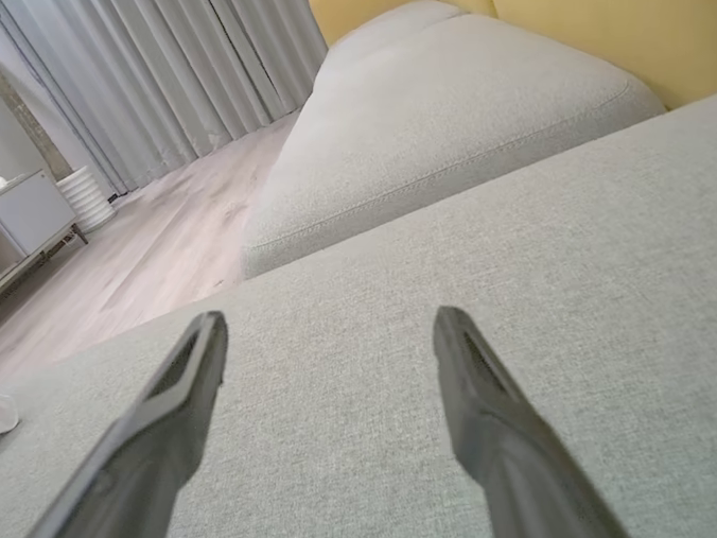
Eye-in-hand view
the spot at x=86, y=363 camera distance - 47.3 centimetres
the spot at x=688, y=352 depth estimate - 21.2 centimetres
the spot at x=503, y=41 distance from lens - 94.3 centimetres
